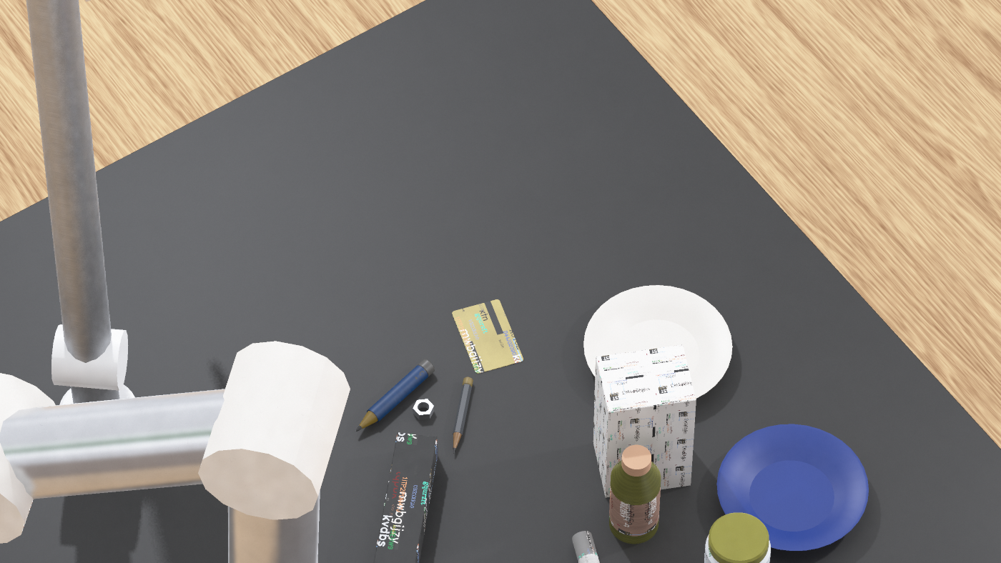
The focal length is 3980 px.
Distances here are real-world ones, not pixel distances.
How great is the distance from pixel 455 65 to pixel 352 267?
303 mm

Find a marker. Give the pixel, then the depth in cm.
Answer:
[397, 394], 420.2 cm

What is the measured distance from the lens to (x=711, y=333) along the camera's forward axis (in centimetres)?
425.2

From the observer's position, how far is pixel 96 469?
11.408ft

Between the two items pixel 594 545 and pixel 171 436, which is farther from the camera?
pixel 594 545

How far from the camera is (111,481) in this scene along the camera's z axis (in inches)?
137.16

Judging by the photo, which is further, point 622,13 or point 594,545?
point 622,13

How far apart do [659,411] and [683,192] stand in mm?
420

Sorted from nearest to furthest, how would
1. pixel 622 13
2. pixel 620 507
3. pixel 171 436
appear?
pixel 171 436, pixel 620 507, pixel 622 13

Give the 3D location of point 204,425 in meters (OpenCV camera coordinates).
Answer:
(-0.256, 0.124, 3.441)

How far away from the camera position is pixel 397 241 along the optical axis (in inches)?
170.90

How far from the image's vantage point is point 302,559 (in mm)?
3580

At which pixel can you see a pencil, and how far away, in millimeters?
(462,411), 4197 millimeters

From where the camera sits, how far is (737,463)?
163.41 inches

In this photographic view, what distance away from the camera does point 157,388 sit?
4.227 meters

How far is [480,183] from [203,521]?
0.527 metres

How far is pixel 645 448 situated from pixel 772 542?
0.175 m

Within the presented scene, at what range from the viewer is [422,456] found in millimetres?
4132

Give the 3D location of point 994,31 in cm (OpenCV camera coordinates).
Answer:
(69.8, -35.3, 562.3)
